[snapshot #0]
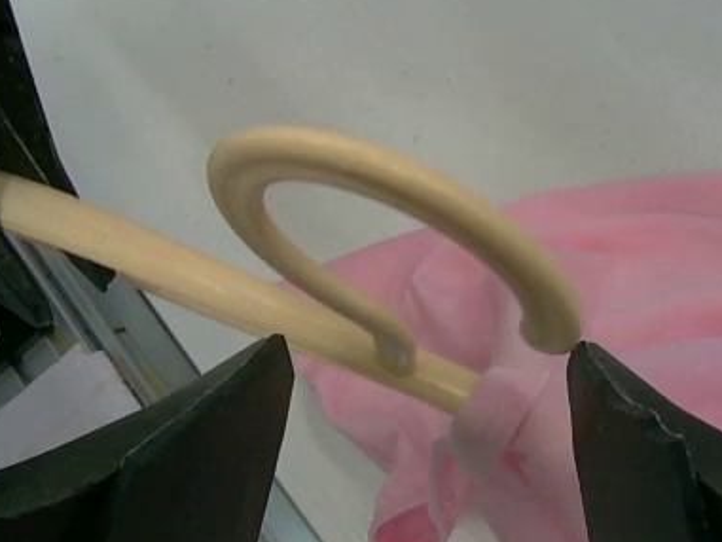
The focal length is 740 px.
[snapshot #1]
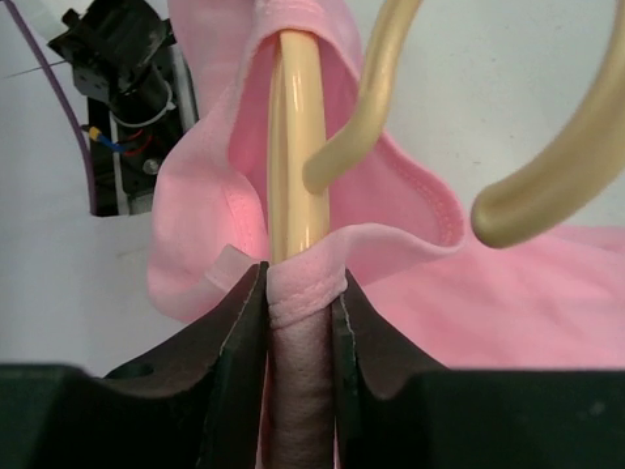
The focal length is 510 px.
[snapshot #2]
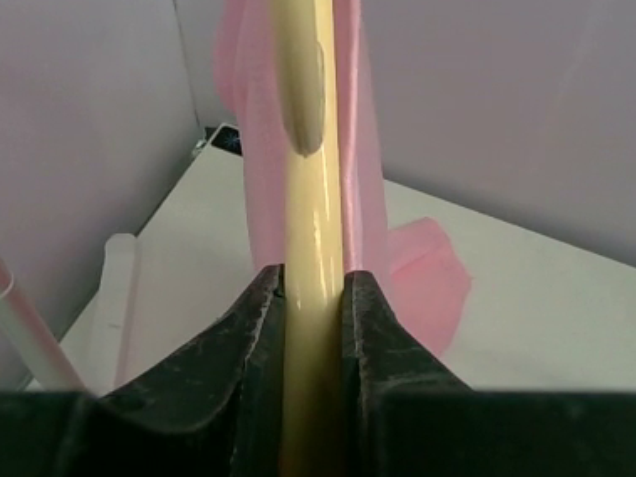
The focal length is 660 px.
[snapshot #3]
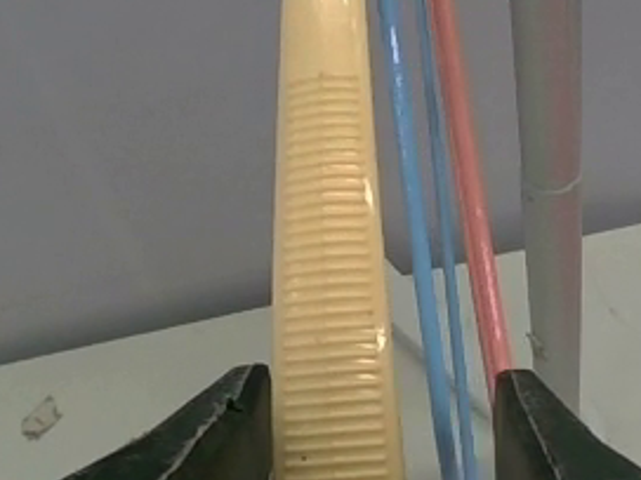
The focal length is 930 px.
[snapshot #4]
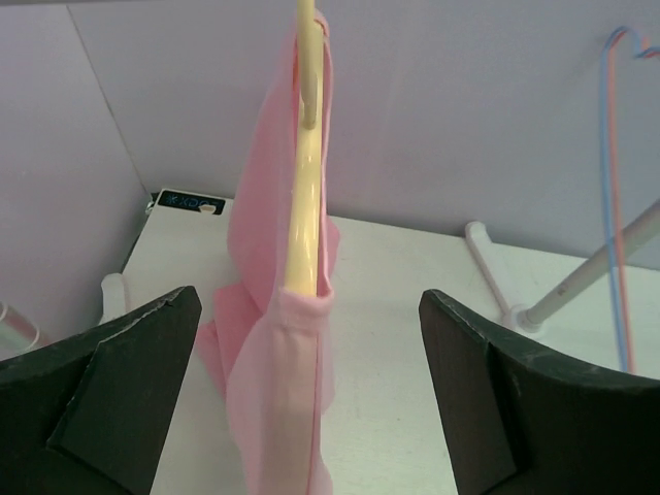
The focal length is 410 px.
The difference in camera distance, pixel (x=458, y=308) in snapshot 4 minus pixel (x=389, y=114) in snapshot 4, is -415 mm.
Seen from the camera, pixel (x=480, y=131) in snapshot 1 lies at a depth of 485 mm.
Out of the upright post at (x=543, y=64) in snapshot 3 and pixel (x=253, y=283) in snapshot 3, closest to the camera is the upright post at (x=543, y=64) in snapshot 3.
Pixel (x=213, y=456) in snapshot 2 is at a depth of 62 mm.
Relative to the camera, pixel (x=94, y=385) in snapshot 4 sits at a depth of 85 mm.
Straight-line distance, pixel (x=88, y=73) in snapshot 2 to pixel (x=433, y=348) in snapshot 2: 397 mm.
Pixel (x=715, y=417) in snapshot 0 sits 393 mm from the camera.
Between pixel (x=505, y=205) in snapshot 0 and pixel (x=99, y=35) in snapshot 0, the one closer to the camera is pixel (x=505, y=205) in snapshot 0.
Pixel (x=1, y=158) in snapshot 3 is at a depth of 538 mm.
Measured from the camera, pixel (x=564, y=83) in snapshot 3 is 287 mm away.
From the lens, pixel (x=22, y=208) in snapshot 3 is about 567 mm away.
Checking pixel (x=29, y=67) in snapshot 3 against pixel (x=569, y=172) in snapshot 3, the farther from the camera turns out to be pixel (x=29, y=67) in snapshot 3.
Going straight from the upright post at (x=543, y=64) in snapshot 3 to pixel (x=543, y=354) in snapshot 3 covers 171 mm.
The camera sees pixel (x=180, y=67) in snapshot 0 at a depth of 551 mm.
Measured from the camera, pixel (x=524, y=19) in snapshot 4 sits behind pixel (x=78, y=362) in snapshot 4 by 335 mm.
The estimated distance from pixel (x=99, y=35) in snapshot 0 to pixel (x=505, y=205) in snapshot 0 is 334 mm.
